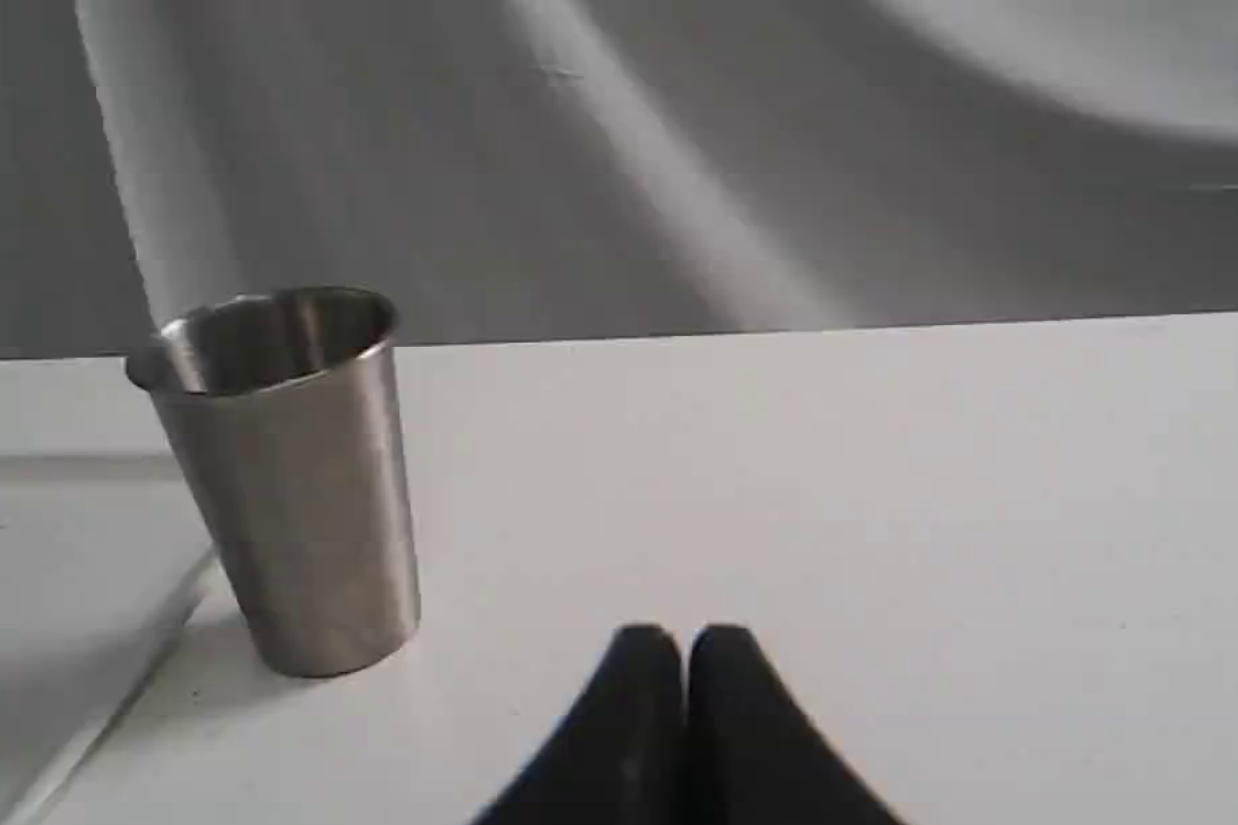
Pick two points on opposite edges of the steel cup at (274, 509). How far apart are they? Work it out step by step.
Physical size ≈ 14.0 cm
Opposite edges: (257, 295), (288, 674)
Size in the image = sqrt((288 - 257)^2 + (674 - 295)^2) = 380 px
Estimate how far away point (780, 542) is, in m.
0.505
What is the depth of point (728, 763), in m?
0.089
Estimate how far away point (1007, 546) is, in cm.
49.1
